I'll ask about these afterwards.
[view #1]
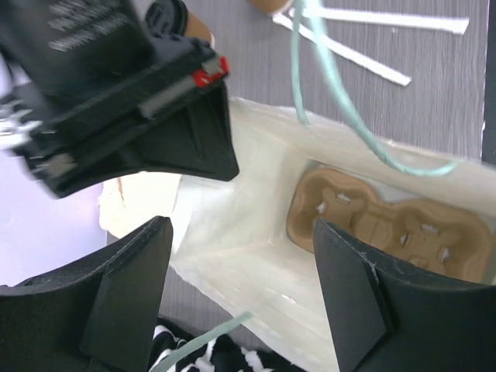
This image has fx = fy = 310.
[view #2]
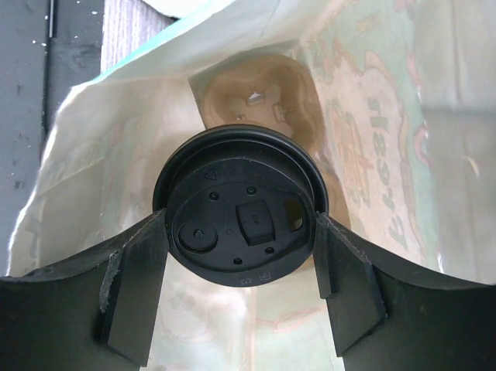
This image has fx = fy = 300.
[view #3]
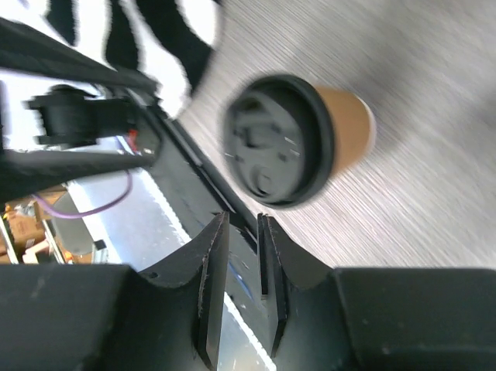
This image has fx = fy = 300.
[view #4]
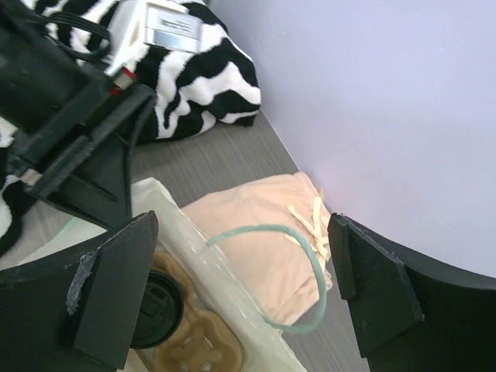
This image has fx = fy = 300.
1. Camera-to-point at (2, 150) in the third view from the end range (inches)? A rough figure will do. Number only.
10
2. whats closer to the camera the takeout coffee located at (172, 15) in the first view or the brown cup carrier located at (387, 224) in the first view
brown cup carrier
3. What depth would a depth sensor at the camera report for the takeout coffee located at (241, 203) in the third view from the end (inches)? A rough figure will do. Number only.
5
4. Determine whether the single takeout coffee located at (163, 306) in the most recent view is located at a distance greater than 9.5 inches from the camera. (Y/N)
Y
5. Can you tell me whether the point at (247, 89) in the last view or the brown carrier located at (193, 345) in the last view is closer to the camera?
brown carrier located at (193, 345) in the last view
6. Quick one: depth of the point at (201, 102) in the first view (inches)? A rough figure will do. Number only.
7
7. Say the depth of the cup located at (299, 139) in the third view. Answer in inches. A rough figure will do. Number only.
7
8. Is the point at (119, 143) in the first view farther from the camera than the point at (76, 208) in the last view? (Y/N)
N
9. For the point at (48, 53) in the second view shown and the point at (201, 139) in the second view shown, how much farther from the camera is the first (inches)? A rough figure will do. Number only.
5
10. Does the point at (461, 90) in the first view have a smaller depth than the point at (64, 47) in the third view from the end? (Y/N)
N
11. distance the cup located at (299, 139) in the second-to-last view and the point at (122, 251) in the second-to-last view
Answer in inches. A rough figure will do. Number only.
28
